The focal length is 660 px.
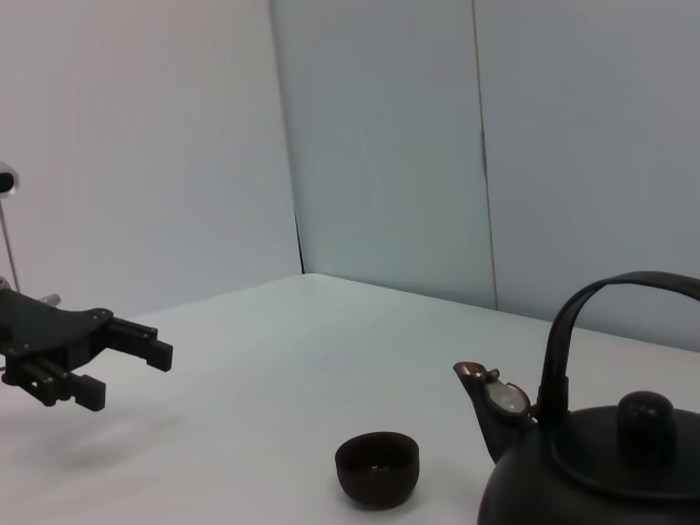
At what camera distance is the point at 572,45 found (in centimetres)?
61.6

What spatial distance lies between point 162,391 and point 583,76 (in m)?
0.485

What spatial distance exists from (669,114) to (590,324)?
220 millimetres

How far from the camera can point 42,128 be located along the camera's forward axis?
800 mm

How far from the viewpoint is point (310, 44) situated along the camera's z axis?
924 mm

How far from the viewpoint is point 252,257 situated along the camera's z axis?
1.001 metres

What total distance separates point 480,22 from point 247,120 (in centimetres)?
40.0

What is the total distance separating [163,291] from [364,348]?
372 mm

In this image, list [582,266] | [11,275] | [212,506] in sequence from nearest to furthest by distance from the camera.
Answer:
[212,506] → [582,266] → [11,275]

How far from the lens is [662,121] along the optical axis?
1.843ft

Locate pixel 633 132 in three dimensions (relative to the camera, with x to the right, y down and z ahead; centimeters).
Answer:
(24.3, -11.5, 58.7)

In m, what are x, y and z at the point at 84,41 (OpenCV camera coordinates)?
(-0.333, -0.273, 0.819)

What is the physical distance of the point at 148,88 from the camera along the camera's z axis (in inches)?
34.37

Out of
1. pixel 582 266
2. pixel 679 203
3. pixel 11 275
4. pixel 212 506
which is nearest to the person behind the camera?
pixel 212 506

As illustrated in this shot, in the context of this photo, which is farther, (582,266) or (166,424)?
(582,266)

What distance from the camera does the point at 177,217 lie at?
0.920 meters

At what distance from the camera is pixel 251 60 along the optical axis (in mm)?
961

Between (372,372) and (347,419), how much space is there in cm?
9.7

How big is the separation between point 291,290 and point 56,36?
0.438 meters

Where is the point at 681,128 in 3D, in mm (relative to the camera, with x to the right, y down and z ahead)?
(266, -111, 548)

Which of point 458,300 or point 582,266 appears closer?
point 582,266

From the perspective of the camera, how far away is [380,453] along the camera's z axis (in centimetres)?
42.3

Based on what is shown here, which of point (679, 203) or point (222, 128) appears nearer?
point (679, 203)
